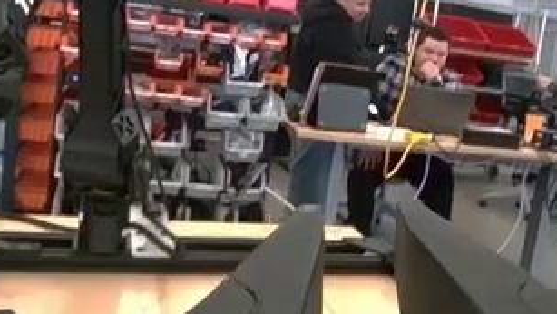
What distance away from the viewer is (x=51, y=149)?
237.0 centimetres

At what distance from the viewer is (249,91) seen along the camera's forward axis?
2193 mm

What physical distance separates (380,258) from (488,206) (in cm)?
360.0

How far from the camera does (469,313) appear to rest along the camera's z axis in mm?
70

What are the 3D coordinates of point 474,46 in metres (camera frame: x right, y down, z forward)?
(1.488, -0.839, 4.314)

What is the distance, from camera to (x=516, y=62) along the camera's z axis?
443.8cm

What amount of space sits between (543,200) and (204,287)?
2.600m

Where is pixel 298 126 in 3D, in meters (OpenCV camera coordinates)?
(0.081, -0.123, 2.278)

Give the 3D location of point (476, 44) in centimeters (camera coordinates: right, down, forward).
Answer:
(150.3, -85.3, 431.4)

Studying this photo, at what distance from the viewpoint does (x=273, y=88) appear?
2.233 m

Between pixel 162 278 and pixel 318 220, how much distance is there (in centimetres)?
60.8

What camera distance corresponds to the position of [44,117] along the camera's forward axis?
2.350 m

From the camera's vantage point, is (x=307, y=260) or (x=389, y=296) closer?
(x=307, y=260)

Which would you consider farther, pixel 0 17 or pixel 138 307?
pixel 138 307

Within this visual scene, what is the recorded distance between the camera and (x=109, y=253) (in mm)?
674

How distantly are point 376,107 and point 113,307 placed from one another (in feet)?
6.647

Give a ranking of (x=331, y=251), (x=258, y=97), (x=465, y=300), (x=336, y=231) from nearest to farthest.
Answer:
1. (x=465, y=300)
2. (x=331, y=251)
3. (x=336, y=231)
4. (x=258, y=97)

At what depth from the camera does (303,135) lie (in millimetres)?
2220

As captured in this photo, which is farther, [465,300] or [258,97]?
[258,97]

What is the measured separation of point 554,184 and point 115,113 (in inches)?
105.36

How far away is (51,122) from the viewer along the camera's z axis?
7.685ft

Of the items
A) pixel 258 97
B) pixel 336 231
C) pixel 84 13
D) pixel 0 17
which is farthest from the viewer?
pixel 258 97

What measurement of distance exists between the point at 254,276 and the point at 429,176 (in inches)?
113.34
